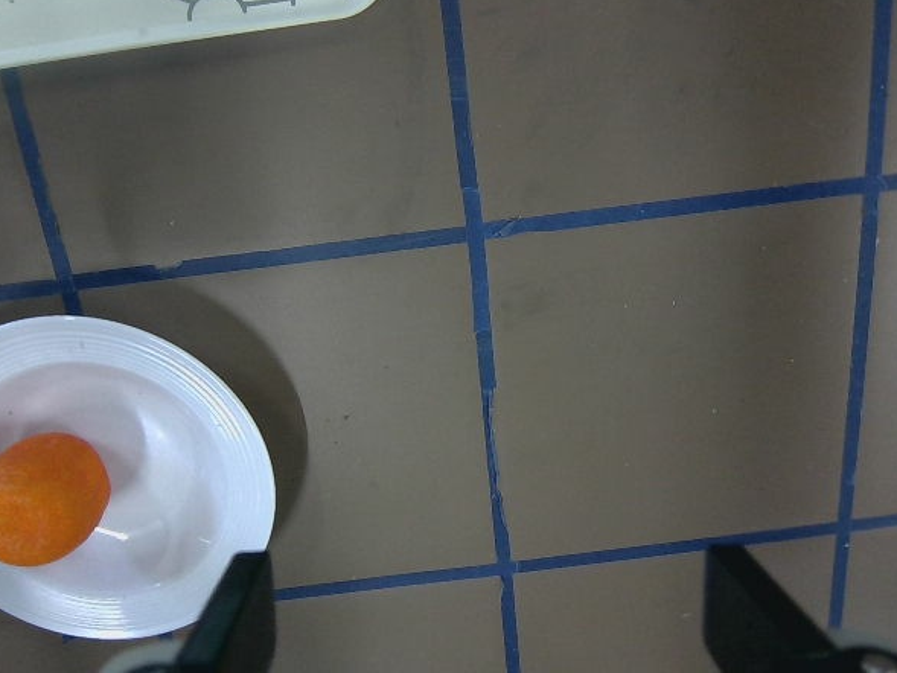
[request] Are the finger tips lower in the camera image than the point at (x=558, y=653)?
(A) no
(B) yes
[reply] (A)
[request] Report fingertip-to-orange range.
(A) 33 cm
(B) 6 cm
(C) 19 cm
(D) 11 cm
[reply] (A)
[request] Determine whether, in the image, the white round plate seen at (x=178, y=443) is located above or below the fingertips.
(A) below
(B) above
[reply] (B)
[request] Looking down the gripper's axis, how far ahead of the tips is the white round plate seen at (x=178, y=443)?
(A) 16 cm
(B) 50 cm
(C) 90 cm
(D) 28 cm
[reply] (D)
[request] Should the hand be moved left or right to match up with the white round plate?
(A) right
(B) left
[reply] (B)
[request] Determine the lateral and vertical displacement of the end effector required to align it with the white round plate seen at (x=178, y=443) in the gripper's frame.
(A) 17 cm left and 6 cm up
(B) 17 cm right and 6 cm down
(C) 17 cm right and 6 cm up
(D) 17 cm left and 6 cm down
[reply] (D)
